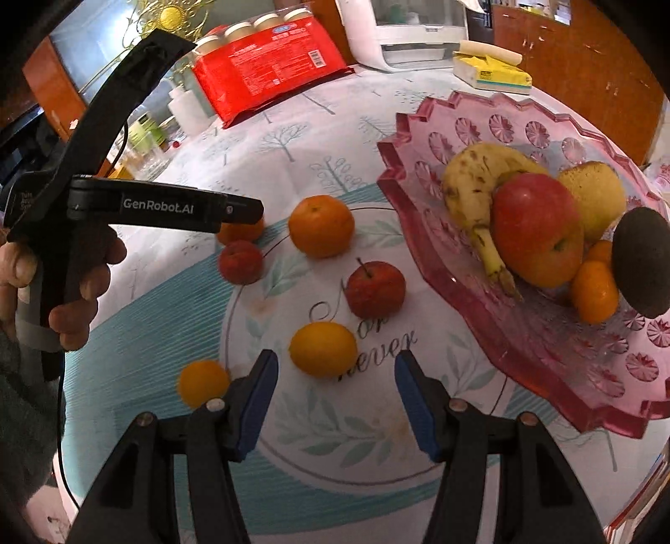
Before I pick it up, is the yellow-orange citrus fruit wider than 6 cm? Reply YES or NO.
Answer:
NO
If I'm looking through this camera, how far away is the yellow-orange citrus fruit? (Unit: cm)
Answer:
12.6
